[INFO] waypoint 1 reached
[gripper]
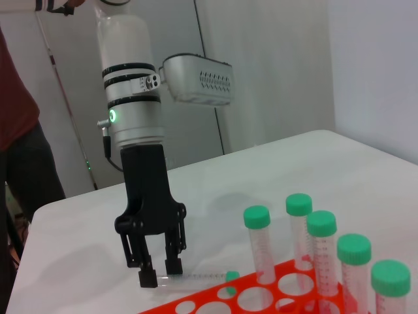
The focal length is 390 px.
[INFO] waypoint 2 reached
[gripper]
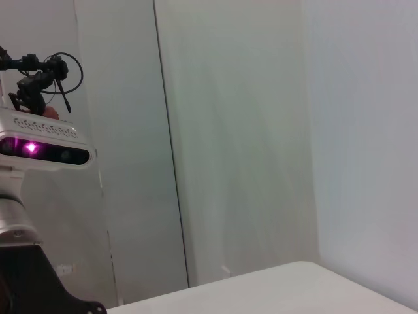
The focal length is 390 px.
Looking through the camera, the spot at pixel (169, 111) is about 178 cm away.
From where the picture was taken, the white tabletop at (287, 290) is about 65 cm away.
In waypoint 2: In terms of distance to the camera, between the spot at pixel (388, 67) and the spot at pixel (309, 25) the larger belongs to the spot at pixel (309, 25).
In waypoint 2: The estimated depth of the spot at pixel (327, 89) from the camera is 65 cm.
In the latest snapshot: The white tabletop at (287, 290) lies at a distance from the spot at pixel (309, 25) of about 44 cm.
